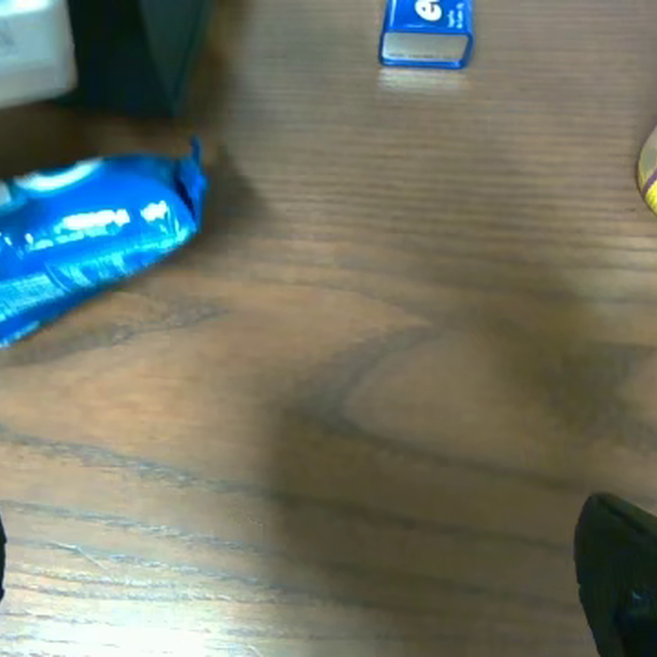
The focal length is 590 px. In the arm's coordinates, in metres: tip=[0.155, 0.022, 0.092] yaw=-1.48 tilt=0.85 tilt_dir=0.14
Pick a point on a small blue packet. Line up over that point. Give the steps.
Small blue packet: at (426, 37)
Spot straight below the gripper: (298, 567)
Offset right in the picture ≈ 0.055 m
Offset up in the picture ≈ 0.207 m
Picture right, in the arm's axes = (cos(yaw), sin(yaw)) = (cos(-1.48), sin(-1.48)) = (0.091, -0.996)
Picture up, in the arm's axes = (-sin(yaw), cos(yaw)) = (0.996, 0.091)
Move = offset right · picture right + offset up · picture up = 0.055 · (0.091, -0.996) + 0.207 · (0.996, 0.091) = (0.211, -0.036) m
New position = tip + move = (0.155, 0.022) + (0.211, -0.036) = (0.366, -0.014) m
Length of the move = √(0.211² + (-0.036)²) = 0.214 m
Already lined up (within 0.02 m)? 0.214 ≥ 0.02, so no
